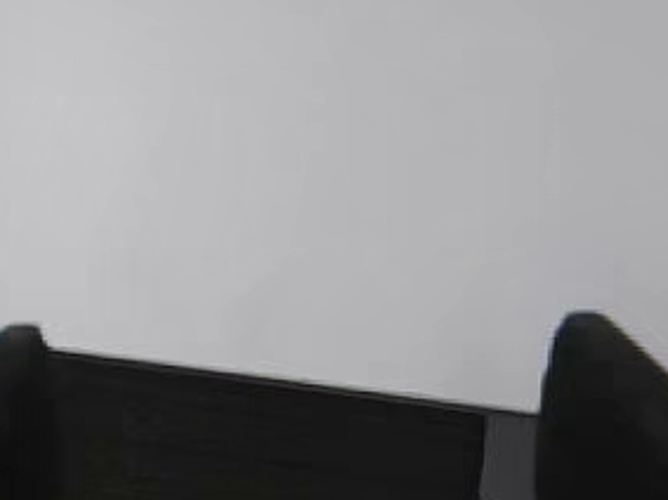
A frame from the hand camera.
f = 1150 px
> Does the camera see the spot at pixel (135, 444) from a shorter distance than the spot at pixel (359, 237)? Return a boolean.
false
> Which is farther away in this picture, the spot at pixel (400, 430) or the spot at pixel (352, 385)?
the spot at pixel (400, 430)
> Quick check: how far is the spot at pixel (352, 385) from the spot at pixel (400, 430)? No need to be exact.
76 cm
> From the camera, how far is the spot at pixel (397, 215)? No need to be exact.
33 cm
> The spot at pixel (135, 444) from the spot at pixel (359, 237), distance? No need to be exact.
78 cm
